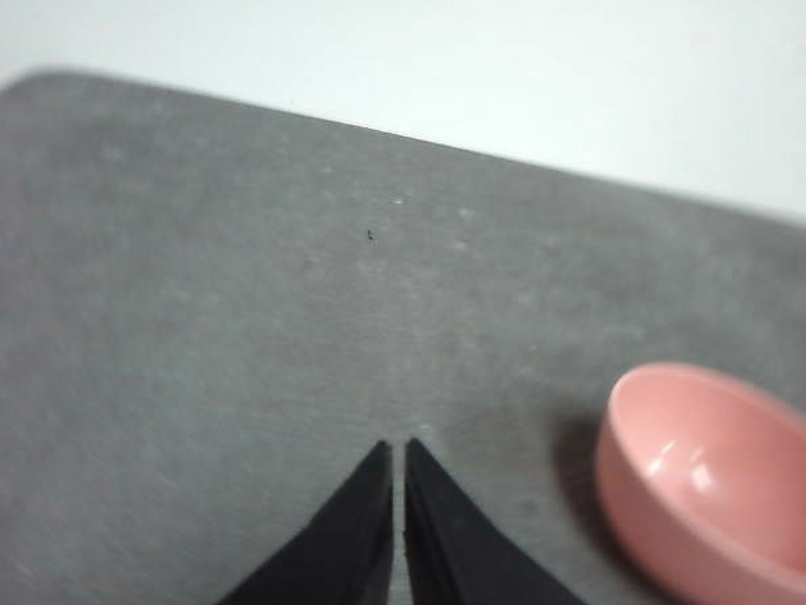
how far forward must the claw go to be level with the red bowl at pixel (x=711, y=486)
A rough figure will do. Along the gripper's pointing direction, the red bowl at pixel (x=711, y=486) lies ahead of the fingertips by 0.15 metres.
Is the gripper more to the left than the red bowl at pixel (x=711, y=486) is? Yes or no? yes
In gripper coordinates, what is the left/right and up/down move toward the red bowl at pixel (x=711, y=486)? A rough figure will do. The alignment correction needed for the red bowl at pixel (x=711, y=486) in gripper coordinates is 0.16 metres to the right and 0.12 metres down.
